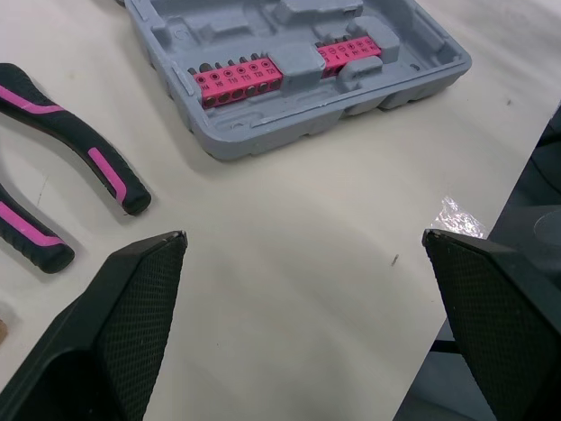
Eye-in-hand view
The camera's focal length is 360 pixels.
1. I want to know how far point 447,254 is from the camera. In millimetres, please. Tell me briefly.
In this image, the depth of point 447,254 is roughly 89 mm.
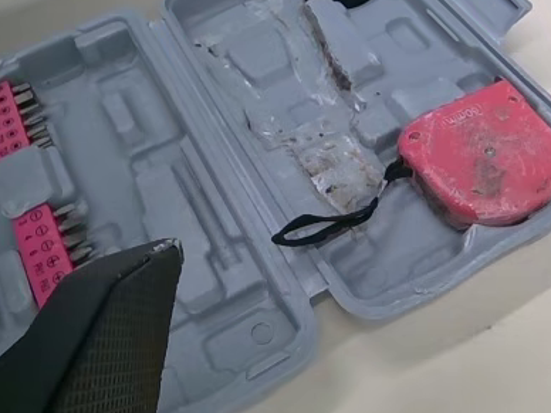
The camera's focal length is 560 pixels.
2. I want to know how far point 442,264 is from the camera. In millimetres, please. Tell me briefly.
In this image, the depth of point 442,264 is roughly 205 mm.
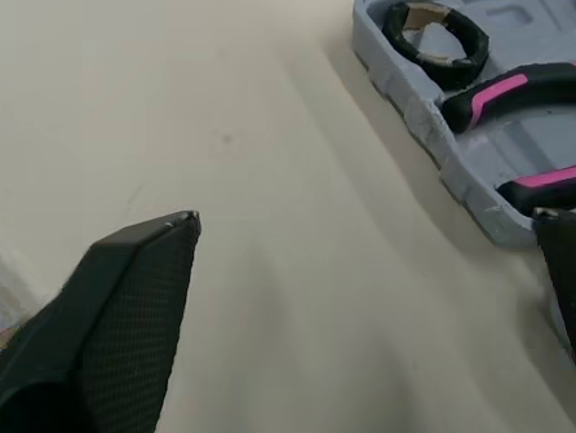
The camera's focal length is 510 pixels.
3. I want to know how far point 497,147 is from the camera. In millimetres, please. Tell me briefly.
In this image, the depth of point 497,147 is roughly 179 mm.
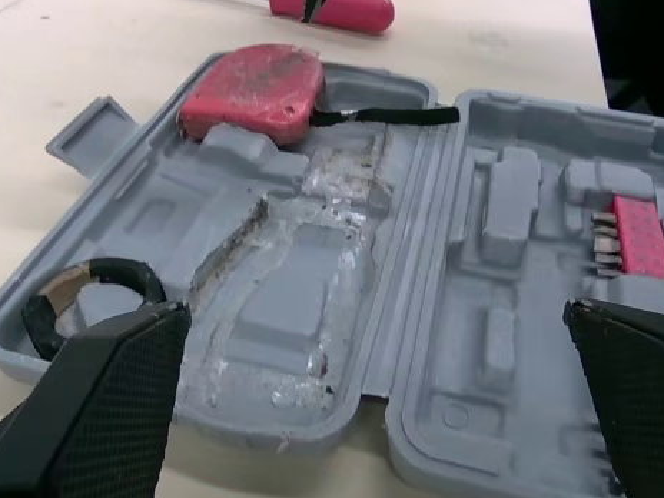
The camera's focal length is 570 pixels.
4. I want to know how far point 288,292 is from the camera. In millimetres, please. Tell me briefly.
In this image, the depth of point 288,292 is roughly 197 mm.
